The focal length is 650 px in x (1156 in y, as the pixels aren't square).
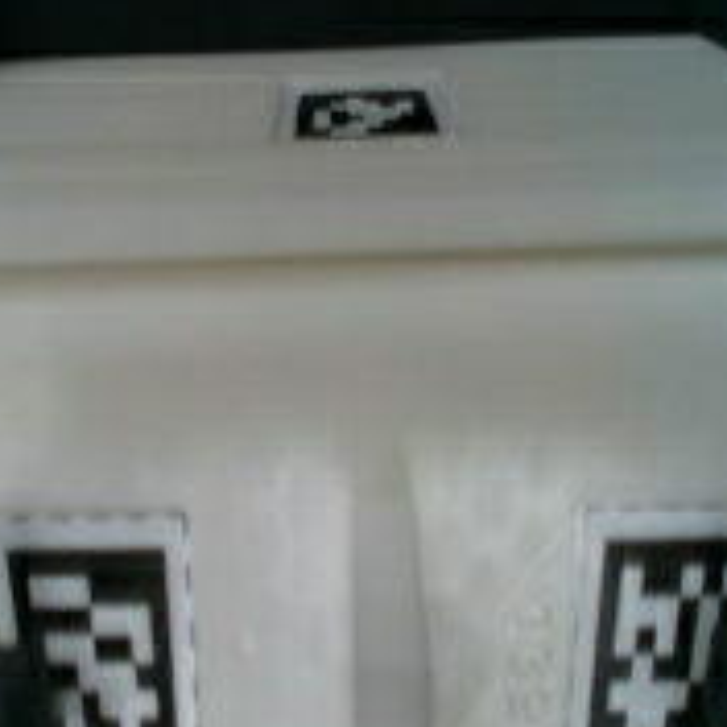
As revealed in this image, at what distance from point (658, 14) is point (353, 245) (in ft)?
0.269

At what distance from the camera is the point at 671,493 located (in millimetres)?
80

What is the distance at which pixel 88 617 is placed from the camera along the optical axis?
82 mm

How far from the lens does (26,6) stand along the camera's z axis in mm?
117

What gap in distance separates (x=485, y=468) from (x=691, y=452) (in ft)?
0.079

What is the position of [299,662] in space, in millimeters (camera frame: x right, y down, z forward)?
(-8, 22, 84)

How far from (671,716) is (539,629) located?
0.78 inches

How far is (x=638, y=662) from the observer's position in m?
0.086

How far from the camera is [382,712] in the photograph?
0.086 meters

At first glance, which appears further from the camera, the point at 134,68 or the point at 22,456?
the point at 134,68

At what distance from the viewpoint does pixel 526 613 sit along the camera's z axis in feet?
0.273

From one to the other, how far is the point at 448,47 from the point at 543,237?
2.13 inches

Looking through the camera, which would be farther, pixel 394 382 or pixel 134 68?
pixel 134 68

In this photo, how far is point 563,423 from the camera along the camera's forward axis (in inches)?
3.05

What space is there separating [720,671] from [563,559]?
22 millimetres

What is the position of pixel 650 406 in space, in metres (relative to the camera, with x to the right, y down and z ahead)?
(0.033, 0.003, 0.077)

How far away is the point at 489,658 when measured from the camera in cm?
8.5

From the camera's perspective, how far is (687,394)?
0.077 metres

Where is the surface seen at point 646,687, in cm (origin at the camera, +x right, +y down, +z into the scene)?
(3.6, 2.3, 8.7)
